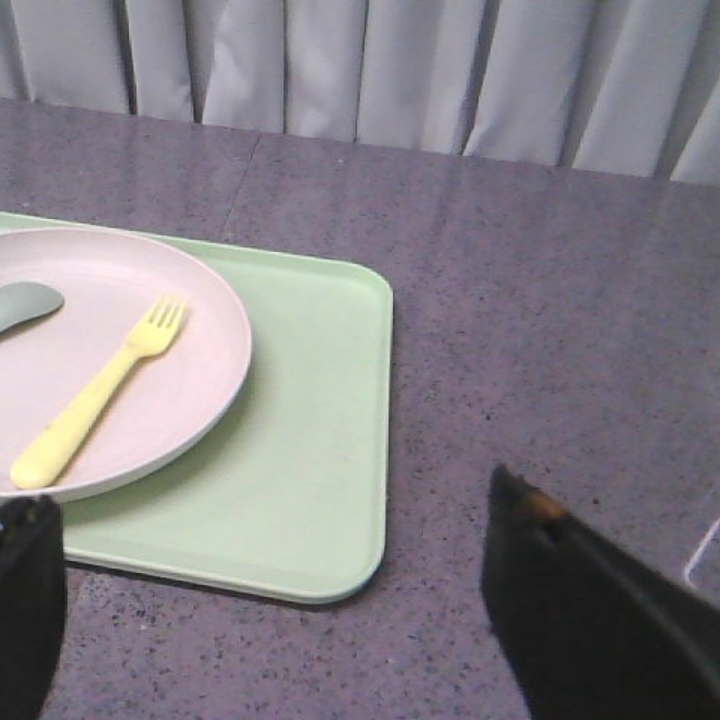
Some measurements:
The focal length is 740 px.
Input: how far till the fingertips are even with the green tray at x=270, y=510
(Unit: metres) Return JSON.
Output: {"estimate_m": 0.207}
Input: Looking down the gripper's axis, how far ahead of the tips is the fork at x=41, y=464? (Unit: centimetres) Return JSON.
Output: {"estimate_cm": 21.7}
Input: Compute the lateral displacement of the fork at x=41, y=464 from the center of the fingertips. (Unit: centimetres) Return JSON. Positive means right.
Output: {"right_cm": -10.8}
